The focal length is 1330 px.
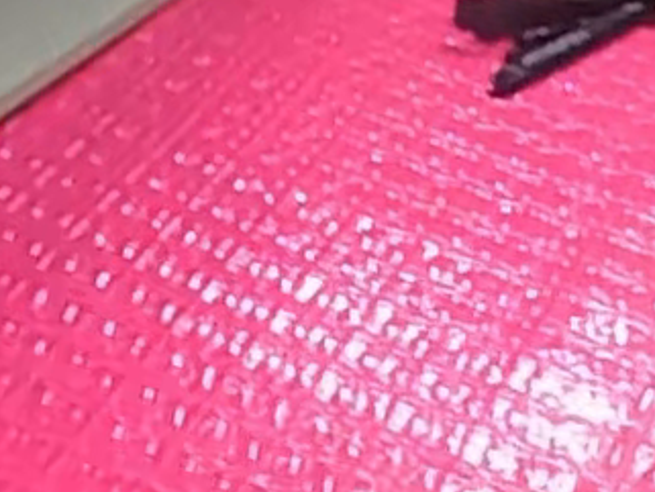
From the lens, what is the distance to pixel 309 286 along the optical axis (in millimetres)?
464

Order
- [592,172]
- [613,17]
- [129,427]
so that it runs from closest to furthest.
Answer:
1. [129,427]
2. [592,172]
3. [613,17]

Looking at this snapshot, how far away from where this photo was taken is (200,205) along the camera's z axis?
492mm

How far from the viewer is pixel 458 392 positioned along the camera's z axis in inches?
16.91

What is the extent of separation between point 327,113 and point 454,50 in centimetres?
6.2

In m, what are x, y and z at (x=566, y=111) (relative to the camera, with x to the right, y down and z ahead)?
(0.093, -0.053, 0.517)

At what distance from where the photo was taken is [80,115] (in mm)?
520

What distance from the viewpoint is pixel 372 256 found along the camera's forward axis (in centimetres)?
47.4

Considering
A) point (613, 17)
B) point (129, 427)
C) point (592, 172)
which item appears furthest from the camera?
point (613, 17)

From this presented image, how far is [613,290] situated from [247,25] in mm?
196

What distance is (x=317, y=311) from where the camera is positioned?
0.456 metres

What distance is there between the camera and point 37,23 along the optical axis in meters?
0.550

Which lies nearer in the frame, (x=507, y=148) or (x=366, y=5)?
(x=507, y=148)

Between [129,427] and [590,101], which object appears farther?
[590,101]

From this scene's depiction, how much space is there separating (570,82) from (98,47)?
0.184m

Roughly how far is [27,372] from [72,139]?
0.347 feet

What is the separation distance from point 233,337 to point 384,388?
5.4cm

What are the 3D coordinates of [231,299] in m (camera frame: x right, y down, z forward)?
(-0.032, 0.018, 0.460)

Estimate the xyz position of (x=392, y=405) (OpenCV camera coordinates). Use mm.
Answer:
(21, 51, 428)

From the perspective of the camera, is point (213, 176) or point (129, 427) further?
point (213, 176)

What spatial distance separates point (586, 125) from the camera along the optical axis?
51.2 cm

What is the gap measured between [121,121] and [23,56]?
48 mm

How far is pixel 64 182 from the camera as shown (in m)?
0.499
